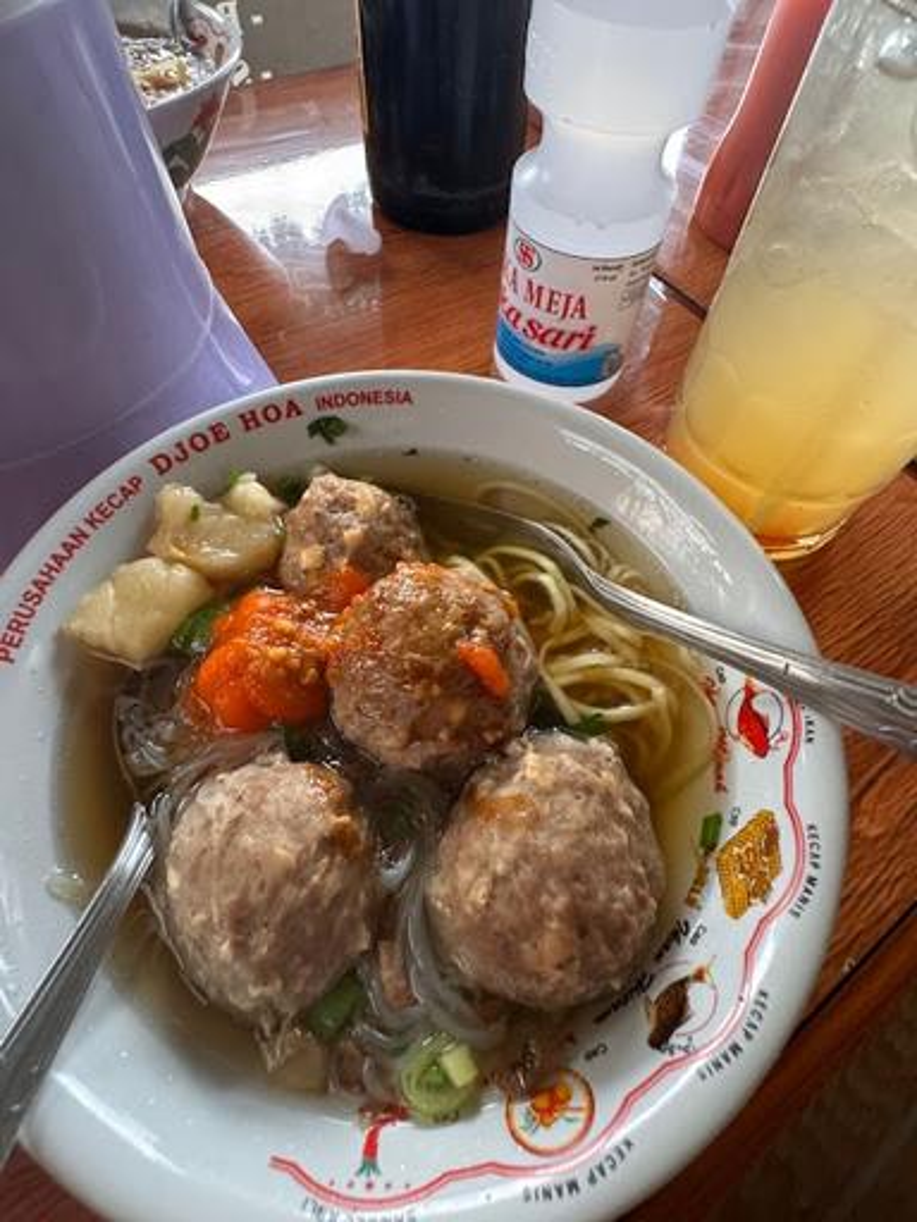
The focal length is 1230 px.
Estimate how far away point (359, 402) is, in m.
0.276
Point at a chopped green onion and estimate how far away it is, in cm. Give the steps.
Pixel: (438, 1077)
Opposite edges: (433, 1122), (445, 1032)
Apparent size = sqrt((445 - 433)^2 + (1122 - 1032)^2) = 91 px
Actual size: about 1.7 cm
Distance from the camera = focal length * actual size / apparent size = 1230 * 1.7 / 91 = 23.0 cm
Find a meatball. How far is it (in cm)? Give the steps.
Pixel: (548, 874)
Opposite edges: (531, 1006), (567, 736)
Apparent size = sqrt((567 - 531)^2 + (1006 - 736)^2) = 272 px
Actual size: about 5.0 cm
Distance from the camera = focal length * actual size / apparent size = 1230 * 5.0 / 272 = 22.6 cm
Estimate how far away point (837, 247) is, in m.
0.255
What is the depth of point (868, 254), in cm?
25.2
